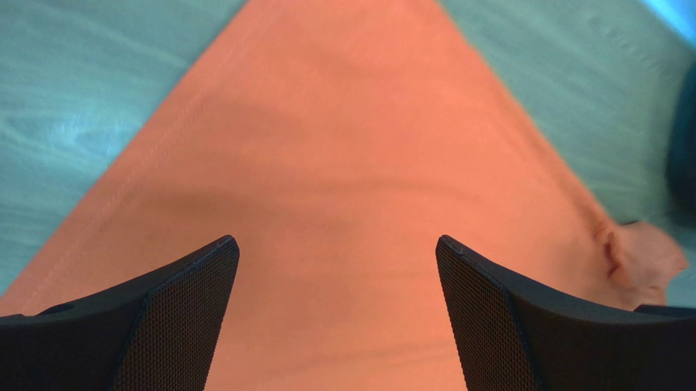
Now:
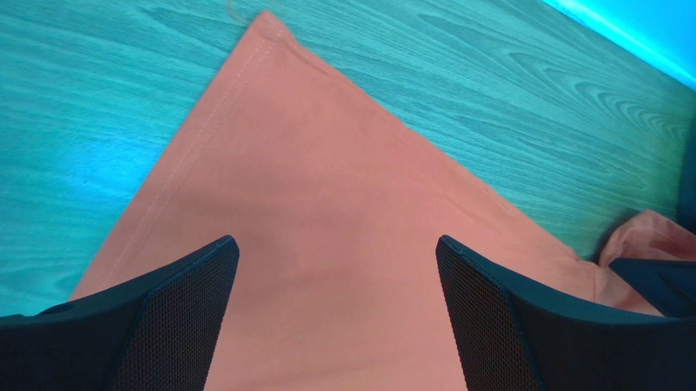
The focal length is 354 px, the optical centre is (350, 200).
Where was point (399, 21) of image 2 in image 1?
out of view
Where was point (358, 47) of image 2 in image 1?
out of view
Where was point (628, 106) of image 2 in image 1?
[633, 50]
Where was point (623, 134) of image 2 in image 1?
[627, 75]
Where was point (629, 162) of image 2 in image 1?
[630, 103]
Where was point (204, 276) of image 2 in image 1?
on the gripper
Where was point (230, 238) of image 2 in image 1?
on the gripper
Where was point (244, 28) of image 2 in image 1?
out of view
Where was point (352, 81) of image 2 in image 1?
out of view
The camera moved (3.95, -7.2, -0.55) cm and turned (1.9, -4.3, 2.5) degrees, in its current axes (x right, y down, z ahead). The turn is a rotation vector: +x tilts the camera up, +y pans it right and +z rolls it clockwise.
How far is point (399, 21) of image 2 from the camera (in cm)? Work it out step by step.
In image 1: out of view, so can't triangulate
Estimated depth ≈ 27.8 cm
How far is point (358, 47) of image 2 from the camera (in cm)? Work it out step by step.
In image 1: out of view, so can't triangulate
Estimated depth ≈ 26.5 cm
